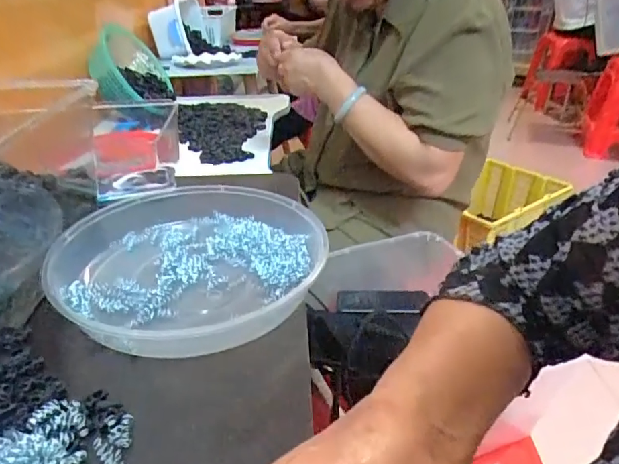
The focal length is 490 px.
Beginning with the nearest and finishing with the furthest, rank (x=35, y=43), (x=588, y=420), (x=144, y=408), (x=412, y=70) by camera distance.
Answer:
(x=144, y=408)
(x=588, y=420)
(x=412, y=70)
(x=35, y=43)

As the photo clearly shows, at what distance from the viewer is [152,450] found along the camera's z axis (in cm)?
27.9

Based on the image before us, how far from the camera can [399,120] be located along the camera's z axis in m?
0.78

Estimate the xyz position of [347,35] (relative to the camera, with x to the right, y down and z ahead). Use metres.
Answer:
(0.080, -0.424, 1.055)

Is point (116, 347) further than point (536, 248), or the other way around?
point (116, 347)

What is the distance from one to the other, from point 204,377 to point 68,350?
4.22 inches

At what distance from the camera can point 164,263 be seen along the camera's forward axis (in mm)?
439

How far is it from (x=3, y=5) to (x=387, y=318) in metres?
1.15

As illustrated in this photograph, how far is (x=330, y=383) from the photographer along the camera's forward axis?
50.2 centimetres

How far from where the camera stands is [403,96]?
0.78 metres

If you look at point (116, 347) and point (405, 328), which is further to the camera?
point (405, 328)

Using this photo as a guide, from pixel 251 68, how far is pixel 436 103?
751 millimetres

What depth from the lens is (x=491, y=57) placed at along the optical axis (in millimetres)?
787

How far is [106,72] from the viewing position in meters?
1.05

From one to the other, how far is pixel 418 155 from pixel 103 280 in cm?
51.9

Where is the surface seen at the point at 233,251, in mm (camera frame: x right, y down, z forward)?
(-72, 19, 459)

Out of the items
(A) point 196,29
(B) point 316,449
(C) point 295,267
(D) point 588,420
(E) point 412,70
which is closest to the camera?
(B) point 316,449

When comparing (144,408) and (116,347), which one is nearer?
(144,408)

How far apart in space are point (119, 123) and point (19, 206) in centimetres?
85.2

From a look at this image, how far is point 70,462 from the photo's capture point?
257 mm

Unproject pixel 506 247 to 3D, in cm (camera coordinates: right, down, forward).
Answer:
(12.9, 1.0, 33.1)

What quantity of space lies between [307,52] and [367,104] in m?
0.16

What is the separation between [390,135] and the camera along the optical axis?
0.77 meters
